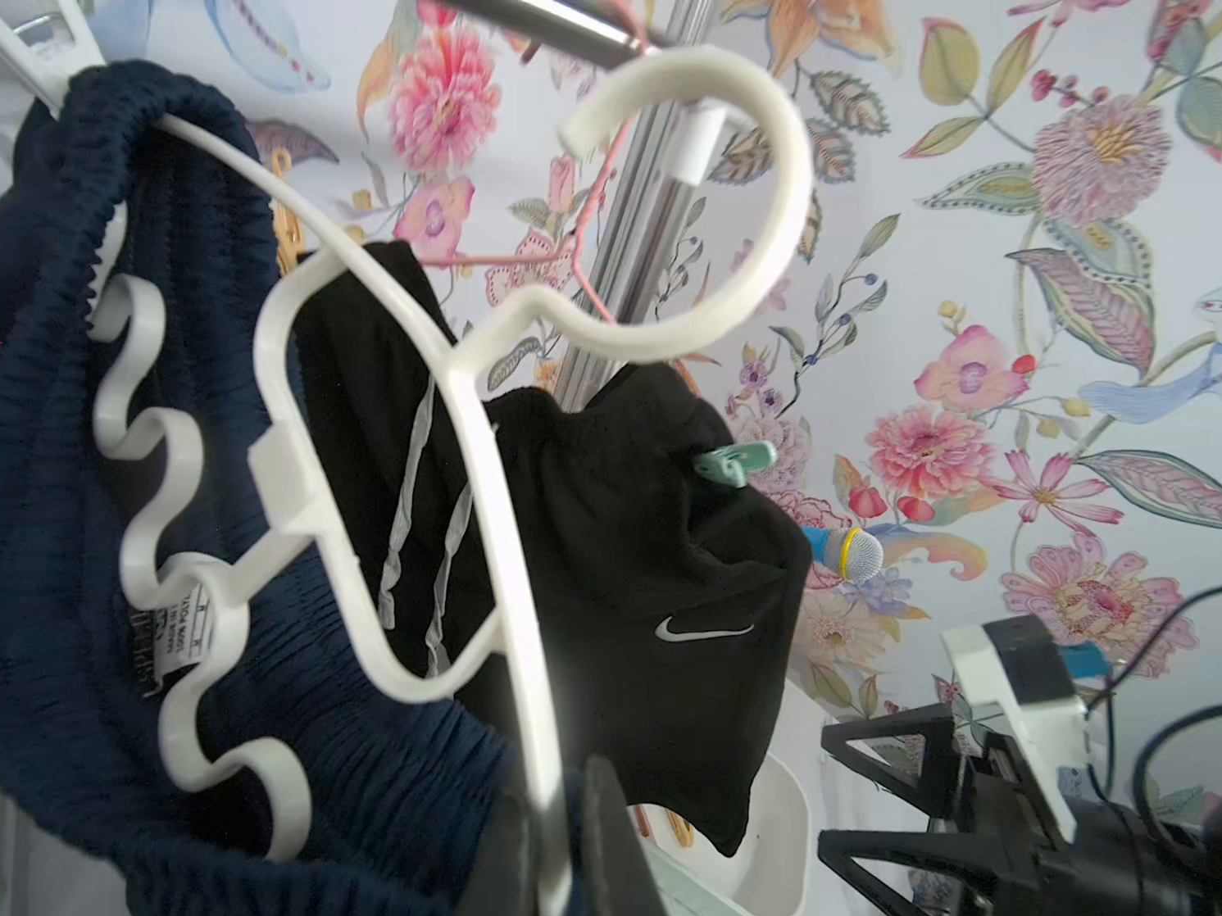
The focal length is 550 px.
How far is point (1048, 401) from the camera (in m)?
0.566
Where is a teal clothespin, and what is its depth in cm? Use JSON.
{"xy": [731, 462], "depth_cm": 30.2}
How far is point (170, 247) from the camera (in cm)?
15.9
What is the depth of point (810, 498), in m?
0.745
